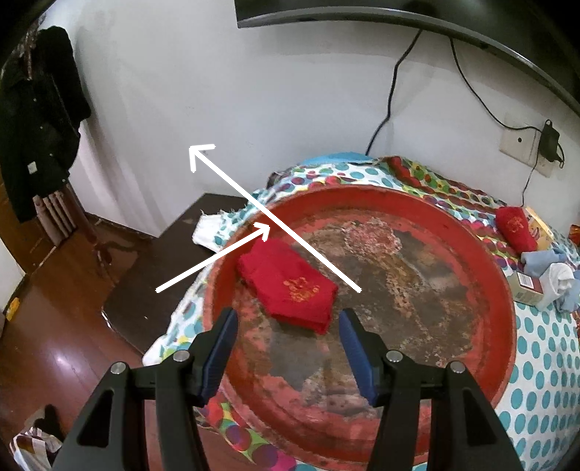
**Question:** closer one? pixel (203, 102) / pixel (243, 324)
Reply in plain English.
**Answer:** Of pixel (203, 102) and pixel (243, 324), nearest the camera position is pixel (243, 324).

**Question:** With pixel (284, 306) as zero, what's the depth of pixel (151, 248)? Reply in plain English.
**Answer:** Relative to pixel (284, 306), pixel (151, 248) is further back by 34.6 cm.

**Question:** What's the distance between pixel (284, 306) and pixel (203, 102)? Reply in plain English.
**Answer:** In the real scene, pixel (284, 306) and pixel (203, 102) are separated by 56.8 cm, point to point.

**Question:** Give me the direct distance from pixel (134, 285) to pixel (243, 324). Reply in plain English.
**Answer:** From pixel (134, 285) to pixel (243, 324) it is 39.1 cm.

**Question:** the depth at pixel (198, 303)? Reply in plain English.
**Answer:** The distance from the camera to pixel (198, 303) is 22.7 cm.

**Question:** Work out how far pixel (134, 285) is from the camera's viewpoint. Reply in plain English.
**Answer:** In camera coordinates, pixel (134, 285) has a depth of 42.8 cm.

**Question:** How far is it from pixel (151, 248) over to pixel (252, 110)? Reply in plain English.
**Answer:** The distance of pixel (151, 248) from pixel (252, 110) is about 42.9 cm.

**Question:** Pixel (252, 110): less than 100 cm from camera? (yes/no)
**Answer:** Yes.

